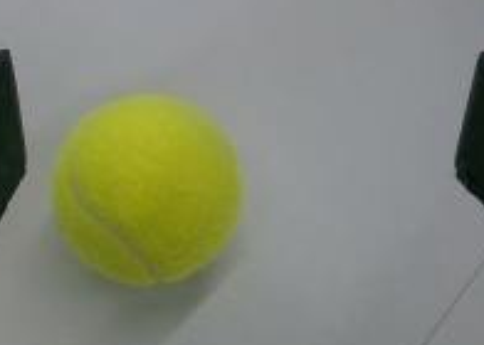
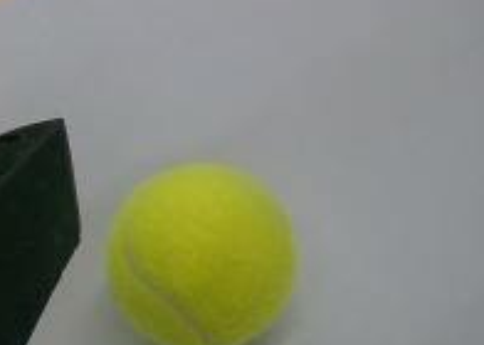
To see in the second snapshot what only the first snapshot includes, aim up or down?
down

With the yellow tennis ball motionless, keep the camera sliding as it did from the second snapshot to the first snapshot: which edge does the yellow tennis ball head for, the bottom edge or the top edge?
the top edge

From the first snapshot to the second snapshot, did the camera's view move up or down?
up

